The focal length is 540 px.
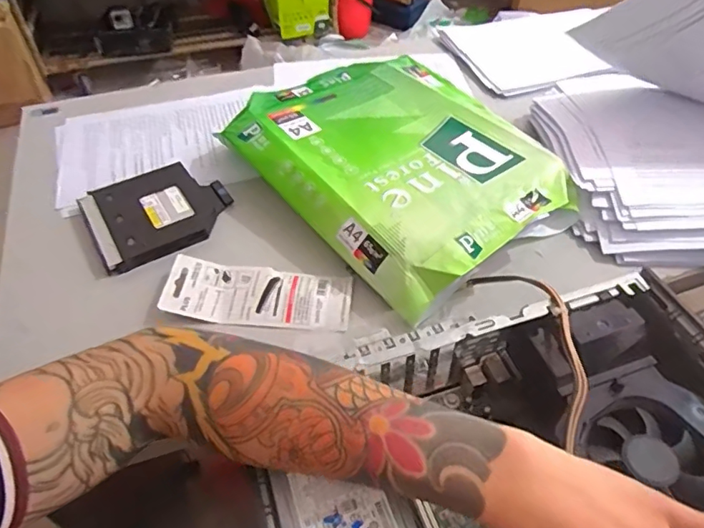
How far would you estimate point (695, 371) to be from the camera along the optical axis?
1.288 feet

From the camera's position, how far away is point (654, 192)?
0.59 metres

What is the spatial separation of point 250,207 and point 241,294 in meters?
0.15

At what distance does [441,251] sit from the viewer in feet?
1.66

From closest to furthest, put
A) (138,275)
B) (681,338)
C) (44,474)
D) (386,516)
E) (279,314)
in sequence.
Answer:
(44,474)
(386,516)
(681,338)
(279,314)
(138,275)

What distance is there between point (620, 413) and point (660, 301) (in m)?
0.10

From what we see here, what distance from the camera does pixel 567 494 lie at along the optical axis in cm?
28.1

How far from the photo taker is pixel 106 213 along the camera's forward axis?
630 millimetres

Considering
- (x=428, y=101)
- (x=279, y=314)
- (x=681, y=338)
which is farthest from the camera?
(x=428, y=101)

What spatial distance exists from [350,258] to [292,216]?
0.465 ft

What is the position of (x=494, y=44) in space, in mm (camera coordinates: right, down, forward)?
(260, -400, 979)

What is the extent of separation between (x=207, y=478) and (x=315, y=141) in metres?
0.92

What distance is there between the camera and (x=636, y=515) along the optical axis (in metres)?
0.29

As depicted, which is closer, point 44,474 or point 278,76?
point 44,474

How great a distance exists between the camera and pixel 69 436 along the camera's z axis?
0.950 feet

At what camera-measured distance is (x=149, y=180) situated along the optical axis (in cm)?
66.6

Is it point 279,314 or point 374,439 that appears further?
point 279,314

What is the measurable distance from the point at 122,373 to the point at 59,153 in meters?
0.55

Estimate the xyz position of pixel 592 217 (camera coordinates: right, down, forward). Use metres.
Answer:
(0.266, -0.051, 0.593)

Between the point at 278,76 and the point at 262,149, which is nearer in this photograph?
the point at 262,149

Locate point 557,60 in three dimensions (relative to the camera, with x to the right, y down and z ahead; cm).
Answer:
(35.7, -35.3, 93.2)

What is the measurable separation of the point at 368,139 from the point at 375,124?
0.110 feet

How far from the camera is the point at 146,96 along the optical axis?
2.898 feet
